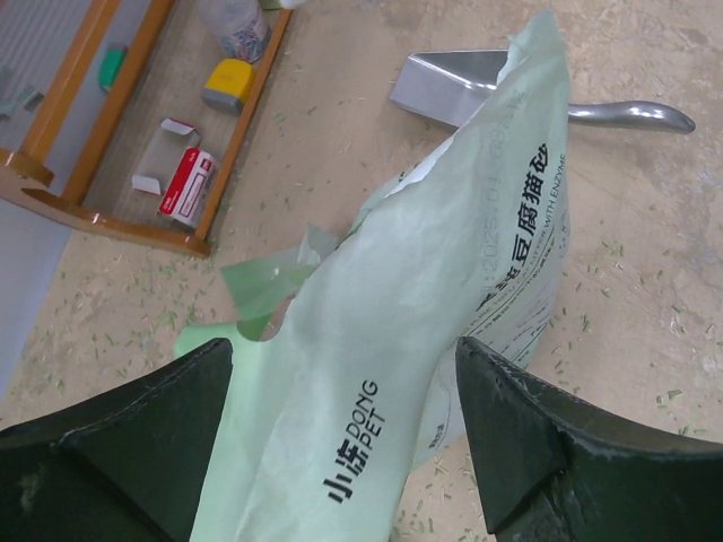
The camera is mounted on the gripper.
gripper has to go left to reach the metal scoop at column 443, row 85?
No
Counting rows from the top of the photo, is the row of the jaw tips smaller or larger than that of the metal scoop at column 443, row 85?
Larger
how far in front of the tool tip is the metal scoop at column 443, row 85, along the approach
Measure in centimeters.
30.8 cm
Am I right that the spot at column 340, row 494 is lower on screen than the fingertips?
Yes
